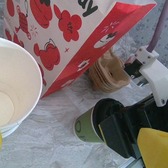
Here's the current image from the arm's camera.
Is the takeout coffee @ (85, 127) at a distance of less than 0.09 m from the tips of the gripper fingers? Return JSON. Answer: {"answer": false}
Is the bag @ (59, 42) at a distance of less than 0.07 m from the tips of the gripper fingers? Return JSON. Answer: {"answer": false}
